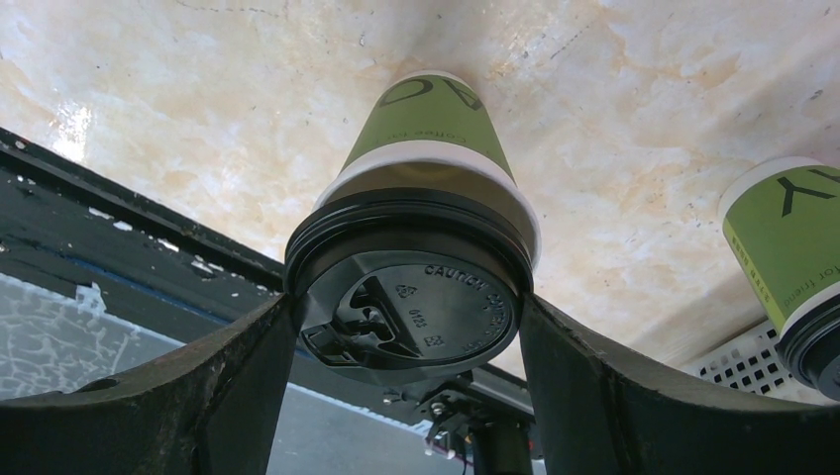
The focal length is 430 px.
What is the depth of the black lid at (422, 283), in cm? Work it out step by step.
Physical size ≈ 7.5 cm
Opposite edges: (293, 294), (530, 275)
Apparent size = √((530 - 293)² + (294 - 275)²) = 238 px
Distance from the camera = focal length × physical size / apparent size = 430 × 7.5 / 238 = 13.6 cm
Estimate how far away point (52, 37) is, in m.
0.22
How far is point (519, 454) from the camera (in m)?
0.43
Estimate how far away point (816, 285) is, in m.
0.19
